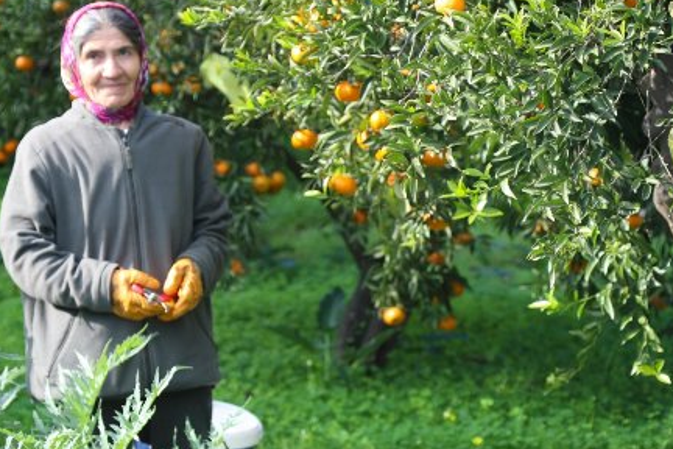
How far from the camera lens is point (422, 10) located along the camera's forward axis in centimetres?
333

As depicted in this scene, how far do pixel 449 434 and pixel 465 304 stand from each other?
7.46 ft

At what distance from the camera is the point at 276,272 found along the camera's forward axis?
881 cm

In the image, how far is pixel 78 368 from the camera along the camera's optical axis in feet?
12.0

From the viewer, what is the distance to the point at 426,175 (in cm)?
381

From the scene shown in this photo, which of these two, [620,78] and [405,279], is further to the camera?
[405,279]

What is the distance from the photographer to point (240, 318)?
7.74 meters

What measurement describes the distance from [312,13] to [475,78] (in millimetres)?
680

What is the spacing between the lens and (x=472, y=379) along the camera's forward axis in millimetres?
6547

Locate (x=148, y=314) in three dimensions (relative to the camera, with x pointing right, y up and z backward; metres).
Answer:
(-0.45, -0.22, -3.62)

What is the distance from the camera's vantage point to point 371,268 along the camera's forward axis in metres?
6.27

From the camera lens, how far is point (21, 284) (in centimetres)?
367

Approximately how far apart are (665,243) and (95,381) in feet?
9.29

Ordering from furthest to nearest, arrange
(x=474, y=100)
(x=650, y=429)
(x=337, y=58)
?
(x=650, y=429) > (x=337, y=58) > (x=474, y=100)

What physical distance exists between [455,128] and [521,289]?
185 inches

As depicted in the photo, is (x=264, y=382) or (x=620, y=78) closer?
(x=620, y=78)

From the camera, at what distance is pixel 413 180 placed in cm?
355

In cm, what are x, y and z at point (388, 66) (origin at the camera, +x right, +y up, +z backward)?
(12, 37, -347)

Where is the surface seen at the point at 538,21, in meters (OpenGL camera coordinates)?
(0.41, 0.41, -3.02)

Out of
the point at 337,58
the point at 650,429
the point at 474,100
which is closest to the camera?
the point at 474,100

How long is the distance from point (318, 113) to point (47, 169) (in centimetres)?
82

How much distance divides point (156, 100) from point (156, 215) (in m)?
2.49

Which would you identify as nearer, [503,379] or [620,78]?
[620,78]
